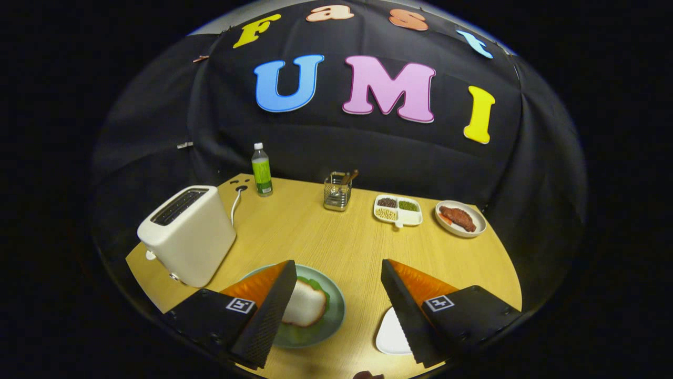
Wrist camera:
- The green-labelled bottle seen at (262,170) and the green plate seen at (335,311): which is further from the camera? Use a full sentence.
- Ranking the green-labelled bottle seen at (262,170) and the green plate seen at (335,311) by depth, the farther comes out as the green-labelled bottle.
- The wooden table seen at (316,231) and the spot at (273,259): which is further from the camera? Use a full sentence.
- Ranking the wooden table seen at (316,231) and the spot at (273,259) by depth, the farther comes out as the wooden table seen at (316,231).
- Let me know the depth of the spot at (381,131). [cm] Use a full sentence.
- Measured from the camera, the spot at (381,131) is 59.8 centimeters away.
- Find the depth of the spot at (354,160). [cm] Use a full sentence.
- The spot at (354,160) has a depth from the camera of 68.2 centimeters.
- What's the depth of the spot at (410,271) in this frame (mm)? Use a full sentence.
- The camera is separated from the spot at (410,271) by 117 millimeters.
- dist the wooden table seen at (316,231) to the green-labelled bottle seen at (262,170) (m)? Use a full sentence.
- A string stretched from the wooden table seen at (316,231) to the green-labelled bottle seen at (262,170) would measure 0.319 meters.
